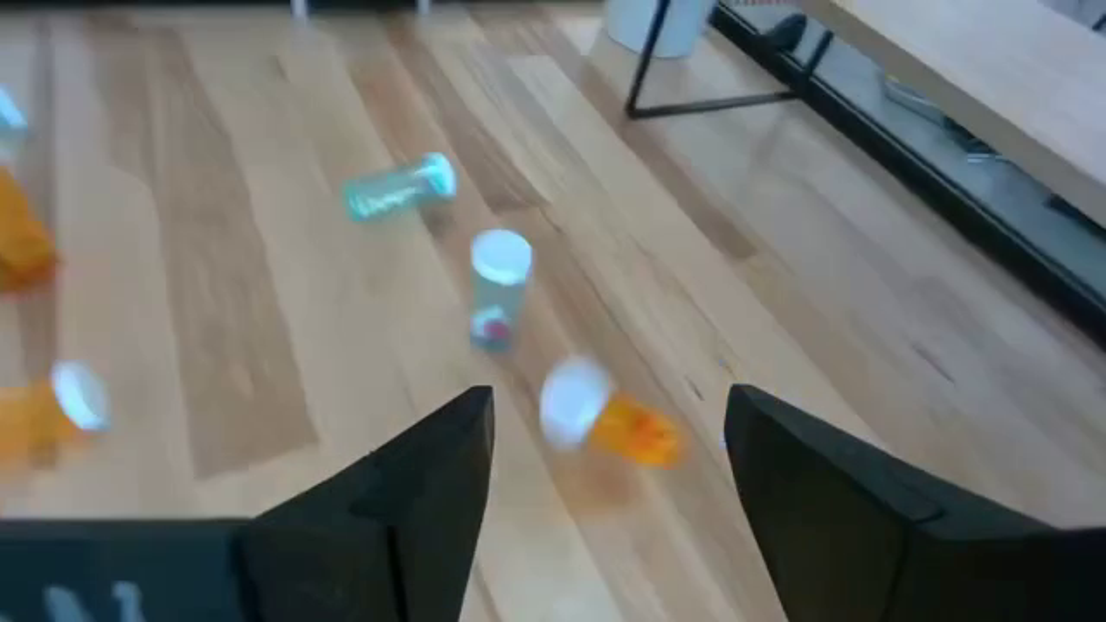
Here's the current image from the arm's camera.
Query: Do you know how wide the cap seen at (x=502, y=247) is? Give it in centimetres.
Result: 2.6
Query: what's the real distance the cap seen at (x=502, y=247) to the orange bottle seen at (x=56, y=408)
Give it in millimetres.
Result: 186
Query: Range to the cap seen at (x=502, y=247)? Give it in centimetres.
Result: 25.0
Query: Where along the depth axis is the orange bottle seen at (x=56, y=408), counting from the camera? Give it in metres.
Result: 0.215
